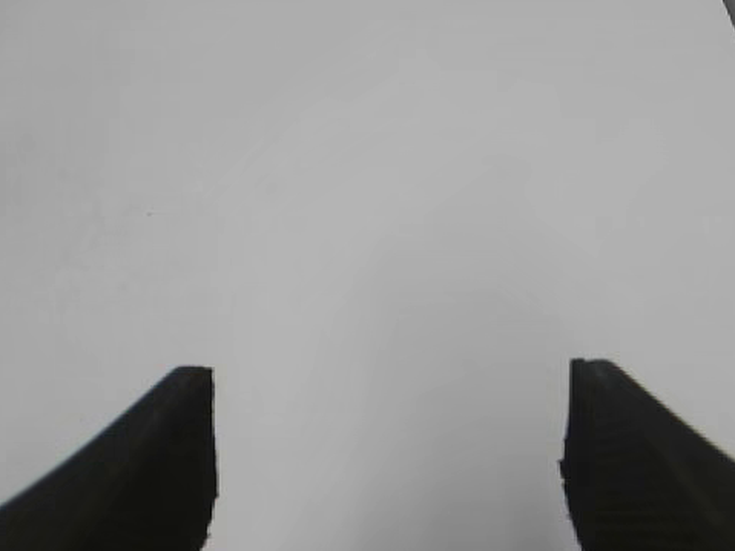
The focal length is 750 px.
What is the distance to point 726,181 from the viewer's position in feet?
1.44

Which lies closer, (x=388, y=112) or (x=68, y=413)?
(x=68, y=413)

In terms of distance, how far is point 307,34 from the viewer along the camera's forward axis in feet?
1.70

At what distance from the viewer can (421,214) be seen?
43.1cm

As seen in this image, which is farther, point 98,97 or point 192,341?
point 98,97

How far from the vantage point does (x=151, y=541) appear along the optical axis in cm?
9.4

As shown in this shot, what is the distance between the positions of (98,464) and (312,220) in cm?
34.6

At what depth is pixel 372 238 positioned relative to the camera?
42.3 cm

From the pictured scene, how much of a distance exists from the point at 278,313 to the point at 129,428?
302 millimetres

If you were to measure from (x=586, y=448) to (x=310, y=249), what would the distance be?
321mm

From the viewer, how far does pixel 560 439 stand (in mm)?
355

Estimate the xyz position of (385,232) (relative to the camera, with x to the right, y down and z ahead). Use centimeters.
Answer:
(1.0, -2.4, 42.4)

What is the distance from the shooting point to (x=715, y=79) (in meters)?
0.49

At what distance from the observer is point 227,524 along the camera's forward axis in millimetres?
339

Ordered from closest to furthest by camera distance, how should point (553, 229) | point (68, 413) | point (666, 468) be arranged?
point (666, 468) < point (68, 413) < point (553, 229)

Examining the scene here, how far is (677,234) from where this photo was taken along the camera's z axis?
0.42 m

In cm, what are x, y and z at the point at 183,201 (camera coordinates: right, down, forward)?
(-10.6, -4.3, 44.2)

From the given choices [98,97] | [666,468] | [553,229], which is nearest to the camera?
[666,468]

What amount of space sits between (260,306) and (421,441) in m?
0.11

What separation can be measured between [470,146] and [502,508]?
219 mm

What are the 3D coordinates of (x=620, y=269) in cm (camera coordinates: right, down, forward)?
(13.8, -0.3, 40.6)

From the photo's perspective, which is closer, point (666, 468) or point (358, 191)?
point (666, 468)

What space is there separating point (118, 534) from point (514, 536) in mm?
279
